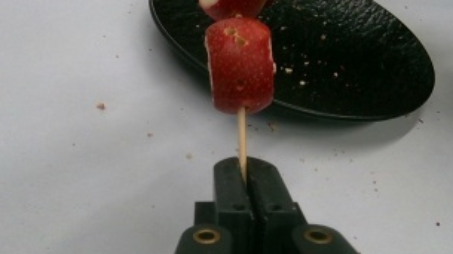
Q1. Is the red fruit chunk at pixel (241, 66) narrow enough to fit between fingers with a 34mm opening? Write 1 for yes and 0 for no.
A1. 1

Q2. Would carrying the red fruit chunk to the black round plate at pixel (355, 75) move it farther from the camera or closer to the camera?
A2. Farther.

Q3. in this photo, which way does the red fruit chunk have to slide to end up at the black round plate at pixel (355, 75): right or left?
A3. Right.

